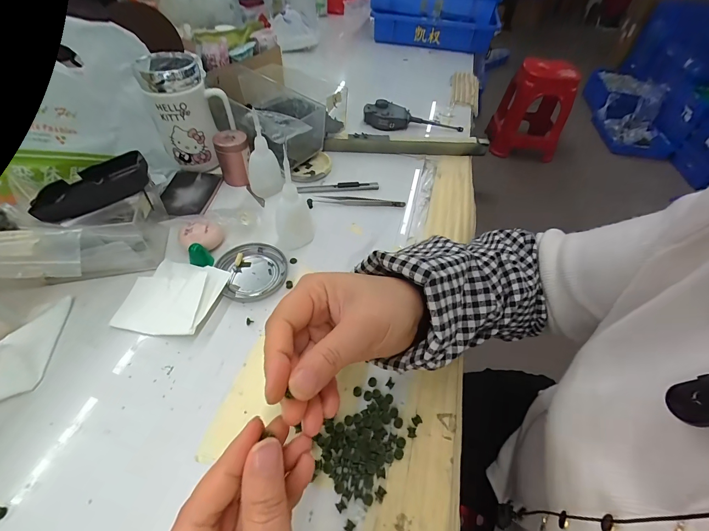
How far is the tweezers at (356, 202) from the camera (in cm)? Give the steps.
Edges: (307, 202), (405, 202)
Actual size across the line of sight ≈ 13.9 cm
Size in the image = 405 - 307 = 98 px
Focal length ≈ 310 px
Distance = focal length * actual size / size in the image = 310 * 13.9 / 98 = 44.0 cm
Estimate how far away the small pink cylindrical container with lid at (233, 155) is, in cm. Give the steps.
Edges: (228, 129), (241, 187)
Actual size across the line of sight ≈ 8.4 cm
Size in the image = sqrt((241 - 228)^2 + (187 - 129)^2) = 59 px
Distance = focal length * actual size / size in the image = 310 * 8.4 / 59 = 44.1 cm
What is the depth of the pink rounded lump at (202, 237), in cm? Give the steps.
Edges: (178, 234), (225, 236)
Actual size across the line of sight ≈ 5.5 cm
Size in the image = sqrt((225 - 178)^2 + (236 - 234)^2) = 47 px
Distance = focal length * actual size / size in the image = 310 * 5.5 / 47 = 36.3 cm
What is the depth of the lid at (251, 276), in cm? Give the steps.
Edges: (214, 266), (288, 266)
Actual size across the line of sight ≈ 8.4 cm
Size in the image = 288 - 214 = 74 px
Distance = focal length * actual size / size in the image = 310 * 8.4 / 74 = 35.2 cm
